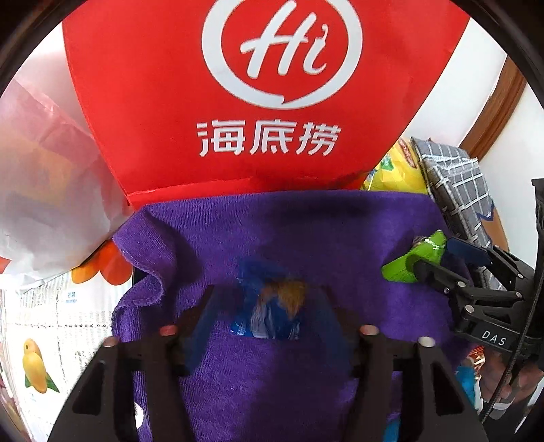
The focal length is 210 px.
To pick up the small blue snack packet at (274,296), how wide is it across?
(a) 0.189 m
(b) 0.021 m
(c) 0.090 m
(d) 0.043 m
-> (d) 0.043 m
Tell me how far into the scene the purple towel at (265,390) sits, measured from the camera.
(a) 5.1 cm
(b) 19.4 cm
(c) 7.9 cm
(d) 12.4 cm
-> (d) 12.4 cm
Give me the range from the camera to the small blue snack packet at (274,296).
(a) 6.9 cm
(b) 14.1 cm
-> (b) 14.1 cm
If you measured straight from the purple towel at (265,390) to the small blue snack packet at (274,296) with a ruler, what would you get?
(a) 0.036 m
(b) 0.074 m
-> (b) 0.074 m
